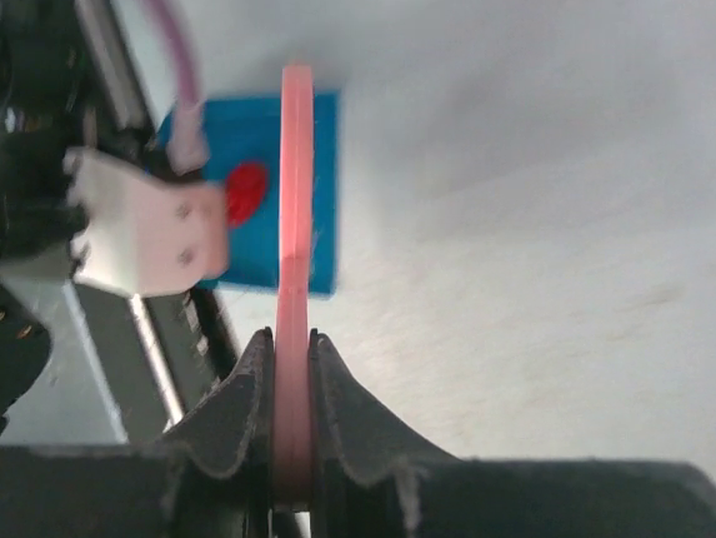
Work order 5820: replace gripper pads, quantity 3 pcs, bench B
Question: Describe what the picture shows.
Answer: Dark gripper fingers hold a long pink stick-like object above a pale surface, with a blue square bearing a red spot and some blurry equipment on the left.

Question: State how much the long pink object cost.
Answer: The photo can't show what the pink object cost, so I can't tell.

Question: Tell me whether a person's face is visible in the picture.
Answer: No, no face is visible.

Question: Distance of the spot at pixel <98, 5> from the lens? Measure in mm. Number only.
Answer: 385

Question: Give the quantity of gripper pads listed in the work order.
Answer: The work order lists 3 pcs of gripper pads.

